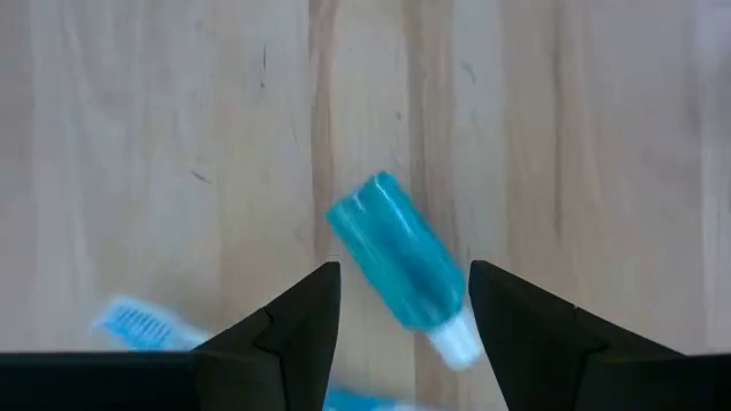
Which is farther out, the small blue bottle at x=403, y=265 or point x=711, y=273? point x=711, y=273
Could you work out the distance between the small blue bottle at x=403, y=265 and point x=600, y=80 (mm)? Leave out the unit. 132
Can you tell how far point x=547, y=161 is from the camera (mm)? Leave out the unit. 178
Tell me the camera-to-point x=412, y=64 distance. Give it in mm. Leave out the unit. 179
